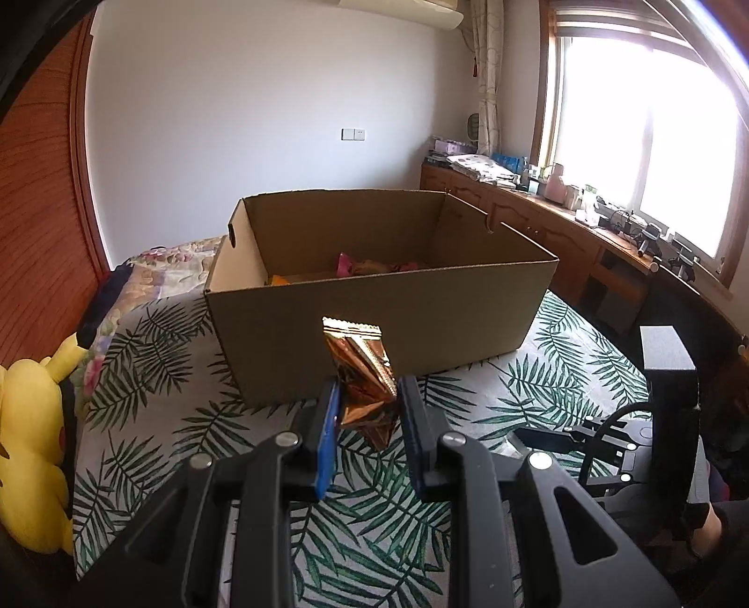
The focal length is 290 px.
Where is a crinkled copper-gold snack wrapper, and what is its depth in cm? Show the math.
Position in the image: (360, 358)
Opposite edges: (344, 385), (393, 376)
Size in the image = √((393 − 344)² + (385 − 376)²) = 50 px
Physical size ≈ 2.1 cm
Depth = focal length × physical size ÷ size in the image = 290 × 2.1 ÷ 50 = 12.2 cm
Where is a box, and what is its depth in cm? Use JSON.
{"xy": [466, 309], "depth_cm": 23.0}
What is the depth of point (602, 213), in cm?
112.1
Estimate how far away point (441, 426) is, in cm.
8.6
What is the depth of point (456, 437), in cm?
7.6
